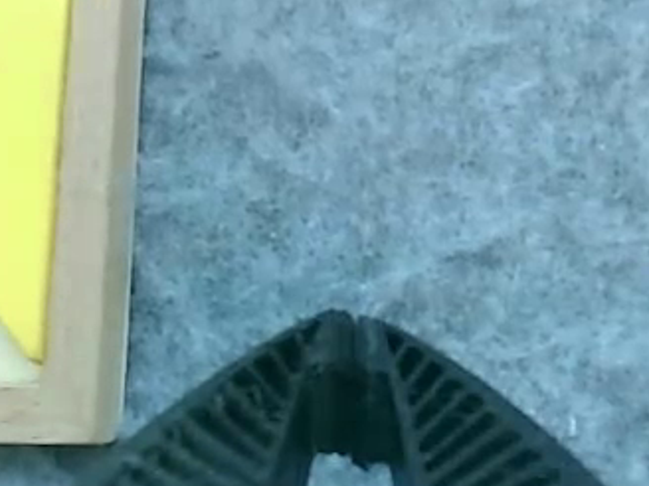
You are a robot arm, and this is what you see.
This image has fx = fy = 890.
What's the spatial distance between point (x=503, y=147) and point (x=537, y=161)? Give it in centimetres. 0.6cm
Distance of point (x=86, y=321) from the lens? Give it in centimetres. 15.1cm
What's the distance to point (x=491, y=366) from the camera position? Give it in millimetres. 139mm
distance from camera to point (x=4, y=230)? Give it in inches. 6.2in
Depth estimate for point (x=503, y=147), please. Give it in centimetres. 14.2cm
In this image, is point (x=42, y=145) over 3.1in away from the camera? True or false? true
